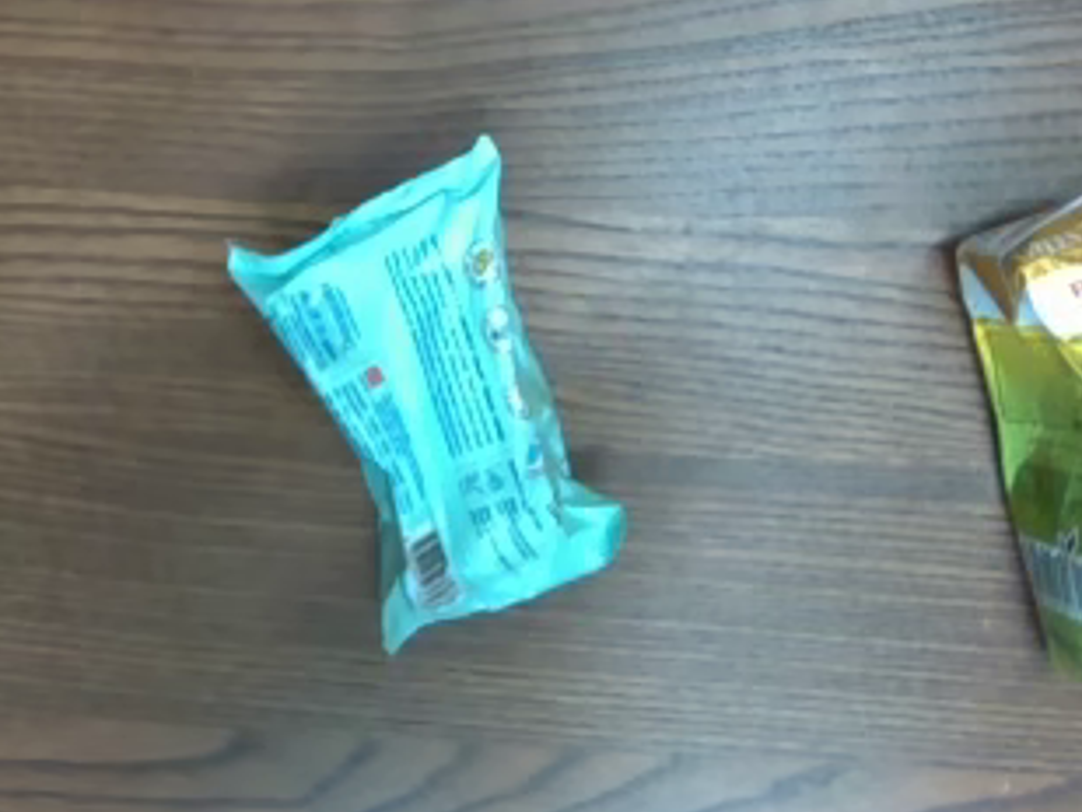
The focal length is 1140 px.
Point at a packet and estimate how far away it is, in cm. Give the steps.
Location: (383, 302)
Edges: (361, 206), (525, 601)
Span in the image = √((525 - 361)² + (601 - 206)²) = 428 px
True span ≈ 11.9 cm
Depth = focal length × true span / span in the image = 1140 × 11.9 / 428 = 31.7 cm
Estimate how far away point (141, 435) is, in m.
0.346
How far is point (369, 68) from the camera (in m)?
0.345
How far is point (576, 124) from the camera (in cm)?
34.4
